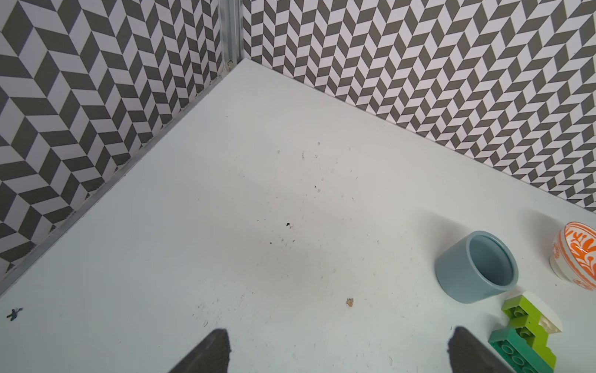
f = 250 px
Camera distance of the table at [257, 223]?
35.2 centimetres
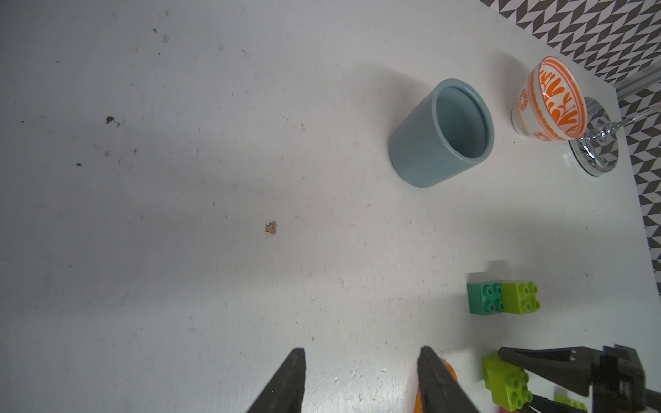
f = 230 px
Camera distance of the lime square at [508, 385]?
23.0 centimetres
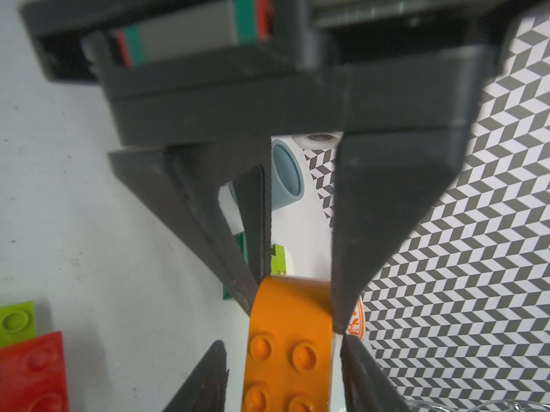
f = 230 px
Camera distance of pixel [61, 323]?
13.1 centimetres
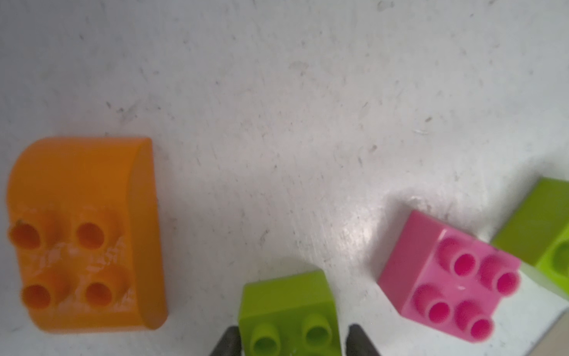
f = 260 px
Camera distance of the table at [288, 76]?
8.8 centimetres
